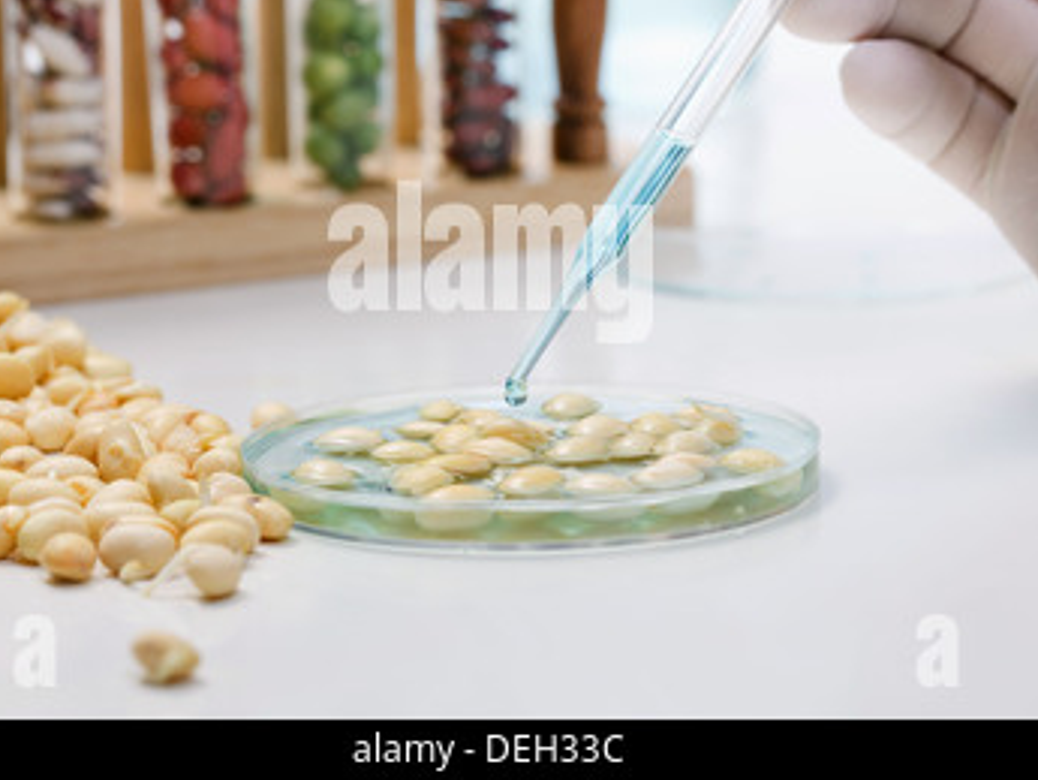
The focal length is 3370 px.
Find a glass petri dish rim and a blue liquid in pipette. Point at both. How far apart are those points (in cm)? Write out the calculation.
Glass petri dish rim: at (531, 507), depth ≈ 51.8 cm
Blue liquid in pipette: at (606, 242), depth ≈ 56.9 cm
Gap in the image plane ≈ 4.4 cm
Depth gap = 56.9 - 51.8 = 5.1 cm
Total distance = √(gap in the image plane² + depth gap²) = √(4.4² + 5.1²) = 6.7 cm
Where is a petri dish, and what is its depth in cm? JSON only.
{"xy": [552, 510], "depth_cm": 51.8}
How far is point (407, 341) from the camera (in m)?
0.679
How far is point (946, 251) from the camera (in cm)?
75.1
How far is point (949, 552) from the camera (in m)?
0.527
